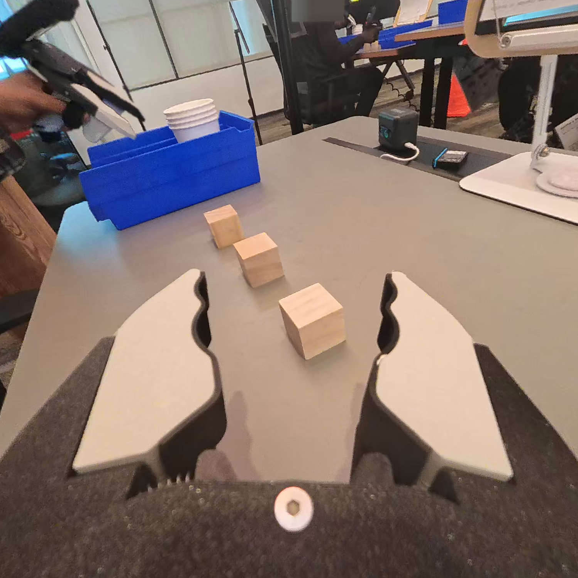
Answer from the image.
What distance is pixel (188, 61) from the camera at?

4441 mm.

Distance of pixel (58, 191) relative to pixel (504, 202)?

2622 mm.

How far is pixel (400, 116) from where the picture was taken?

546 mm.

